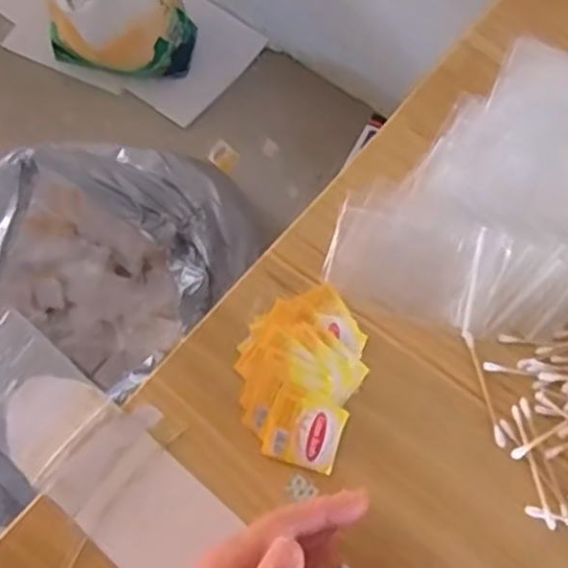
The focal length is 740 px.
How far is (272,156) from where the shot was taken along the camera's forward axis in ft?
4.762

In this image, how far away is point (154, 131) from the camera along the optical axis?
1526 mm

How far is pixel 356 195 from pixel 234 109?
3.336ft

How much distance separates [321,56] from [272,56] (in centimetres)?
10.4

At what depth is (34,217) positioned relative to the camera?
3.877 feet

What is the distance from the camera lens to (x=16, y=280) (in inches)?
46.63

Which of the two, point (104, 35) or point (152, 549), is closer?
point (152, 549)

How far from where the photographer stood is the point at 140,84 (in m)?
1.554

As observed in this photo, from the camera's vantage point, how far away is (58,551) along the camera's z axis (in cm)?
44.4

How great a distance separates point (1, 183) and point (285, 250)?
0.811 meters

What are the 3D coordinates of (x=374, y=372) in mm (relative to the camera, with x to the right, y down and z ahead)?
(61, 59, 509)

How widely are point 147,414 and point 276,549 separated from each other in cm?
14.5

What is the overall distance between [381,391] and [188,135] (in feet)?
3.586

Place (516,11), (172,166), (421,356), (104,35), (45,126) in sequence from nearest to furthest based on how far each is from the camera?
1. (421,356)
2. (516,11)
3. (172,166)
4. (104,35)
5. (45,126)

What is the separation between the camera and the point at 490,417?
1.605ft

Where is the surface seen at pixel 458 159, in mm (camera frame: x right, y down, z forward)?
(126, -91, 536)

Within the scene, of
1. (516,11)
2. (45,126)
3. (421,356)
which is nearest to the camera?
(421,356)

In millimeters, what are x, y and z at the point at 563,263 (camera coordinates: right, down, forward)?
(187, -14, 507)

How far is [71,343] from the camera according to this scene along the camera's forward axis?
1.159 m

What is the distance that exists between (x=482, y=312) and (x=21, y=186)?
87.6cm

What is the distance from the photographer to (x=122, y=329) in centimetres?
117.0

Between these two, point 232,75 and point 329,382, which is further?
point 232,75
